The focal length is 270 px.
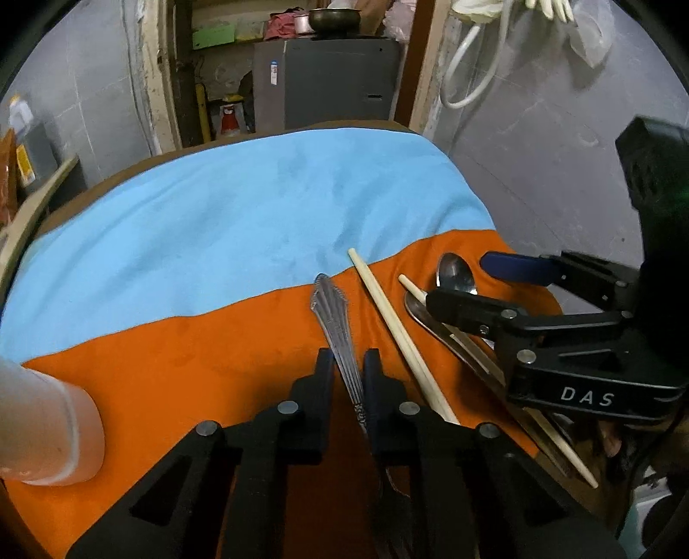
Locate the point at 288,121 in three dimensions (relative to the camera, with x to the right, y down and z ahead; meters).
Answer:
(-0.215, -0.632, 0.827)

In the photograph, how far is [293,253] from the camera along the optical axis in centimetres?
15.5

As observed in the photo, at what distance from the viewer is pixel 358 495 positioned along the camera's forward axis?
87 millimetres

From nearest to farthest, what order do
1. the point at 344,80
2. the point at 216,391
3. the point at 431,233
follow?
the point at 216,391 → the point at 431,233 → the point at 344,80

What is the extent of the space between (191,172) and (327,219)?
0.118 metres

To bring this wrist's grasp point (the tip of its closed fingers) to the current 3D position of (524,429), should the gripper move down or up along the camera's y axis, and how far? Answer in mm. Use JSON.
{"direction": "down", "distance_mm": 40}

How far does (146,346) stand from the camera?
0.359 feet

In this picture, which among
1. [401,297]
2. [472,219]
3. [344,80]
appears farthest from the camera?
[344,80]

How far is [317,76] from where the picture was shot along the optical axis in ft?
2.335

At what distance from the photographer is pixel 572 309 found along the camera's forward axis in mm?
513

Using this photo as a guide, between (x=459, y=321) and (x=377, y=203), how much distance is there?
0.351 ft

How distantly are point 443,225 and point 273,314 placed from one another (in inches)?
5.51

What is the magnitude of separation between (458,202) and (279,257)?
0.513 ft

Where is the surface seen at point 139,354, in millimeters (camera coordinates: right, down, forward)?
(-110, 34, 106)

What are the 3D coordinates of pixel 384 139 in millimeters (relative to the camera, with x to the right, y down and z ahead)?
(38, -149, 230)

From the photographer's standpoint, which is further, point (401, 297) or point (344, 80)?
point (344, 80)

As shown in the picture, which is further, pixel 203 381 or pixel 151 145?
pixel 151 145

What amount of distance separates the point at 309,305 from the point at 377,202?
96 mm

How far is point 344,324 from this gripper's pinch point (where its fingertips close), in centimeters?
1.8

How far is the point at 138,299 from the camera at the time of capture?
12.0cm

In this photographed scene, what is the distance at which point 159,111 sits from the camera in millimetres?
361

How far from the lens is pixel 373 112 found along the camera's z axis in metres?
0.944

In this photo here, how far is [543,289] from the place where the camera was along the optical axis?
0.571ft

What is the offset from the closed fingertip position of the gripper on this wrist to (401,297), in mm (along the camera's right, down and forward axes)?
(32, -31, 20)

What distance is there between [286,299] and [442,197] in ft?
0.497

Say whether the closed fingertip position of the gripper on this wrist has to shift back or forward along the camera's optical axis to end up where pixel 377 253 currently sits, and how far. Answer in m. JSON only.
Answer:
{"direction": "forward", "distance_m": 0.035}

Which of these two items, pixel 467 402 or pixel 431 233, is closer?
pixel 467 402
